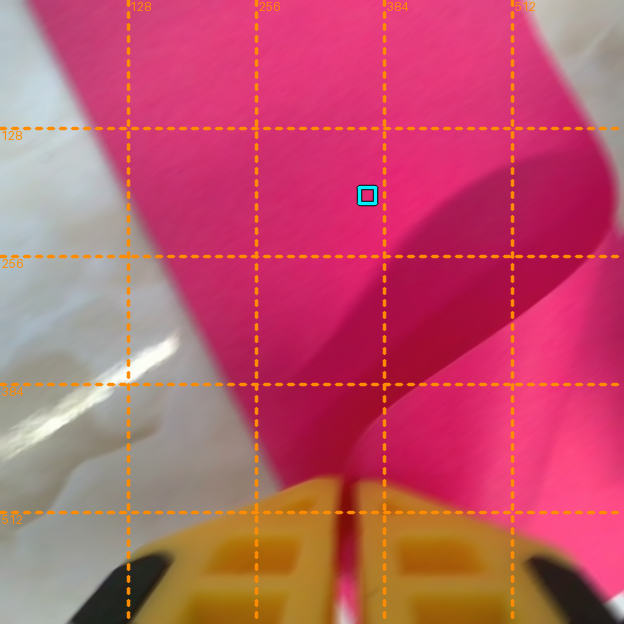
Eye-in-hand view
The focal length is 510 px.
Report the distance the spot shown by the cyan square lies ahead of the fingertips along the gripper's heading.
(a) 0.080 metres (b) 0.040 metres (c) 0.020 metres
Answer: b
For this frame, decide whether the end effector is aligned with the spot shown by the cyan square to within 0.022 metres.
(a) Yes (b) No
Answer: b
